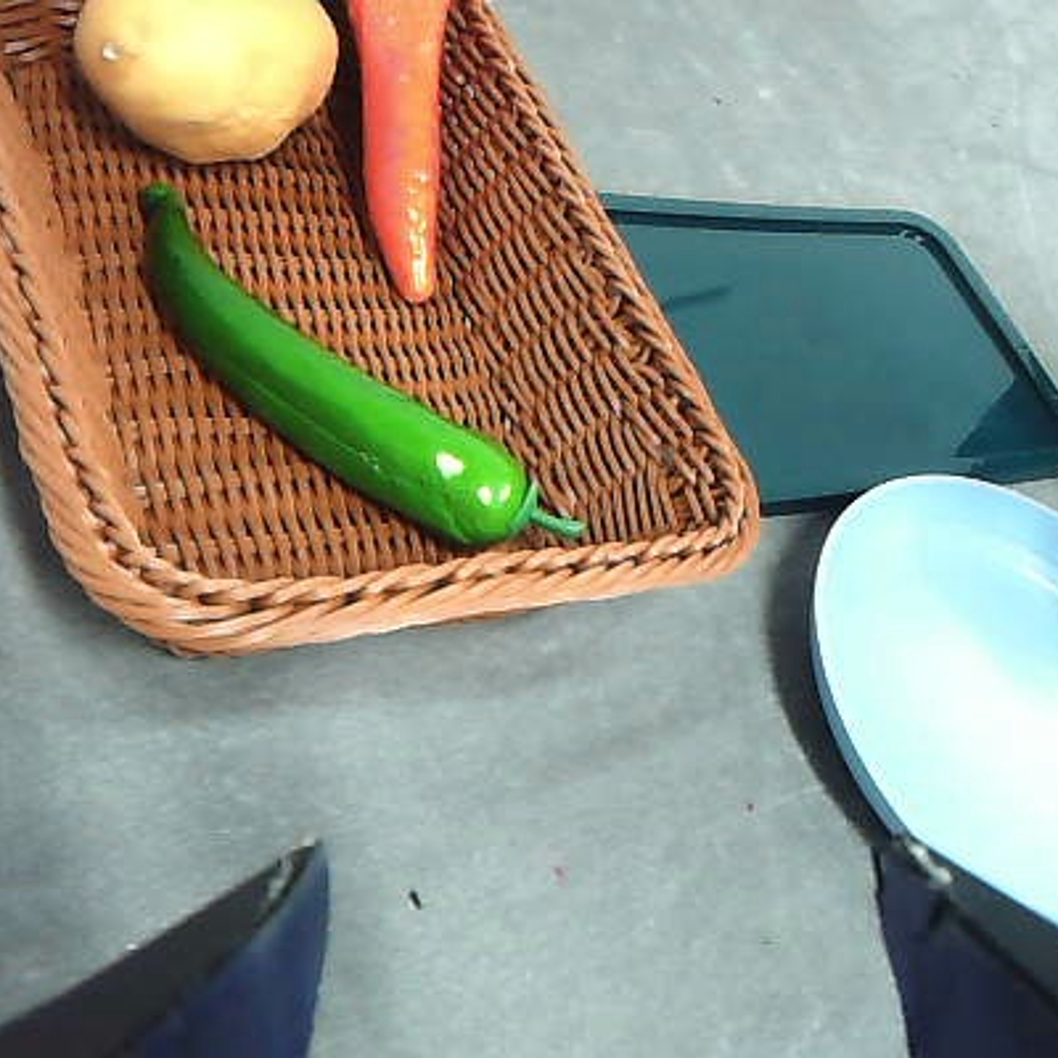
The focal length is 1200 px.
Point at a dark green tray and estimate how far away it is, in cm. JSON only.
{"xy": [858, 355], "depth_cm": 53.0}
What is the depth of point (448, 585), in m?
0.29
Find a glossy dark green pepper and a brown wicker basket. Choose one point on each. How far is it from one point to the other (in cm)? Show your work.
Glossy dark green pepper: at (450, 477), depth ≈ 33.7 cm
Brown wicker basket: at (223, 543), depth ≈ 32.9 cm
Offset in the image plane ≈ 6.4 cm
Depth offset = 33.7 - 32.9 = 0.8 cm
Total distance = √(offset in the image plane² + depth offset²) = √(6.4² + 0.8²) = 6.4 cm
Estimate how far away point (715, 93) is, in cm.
60.7
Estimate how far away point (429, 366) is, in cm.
39.8
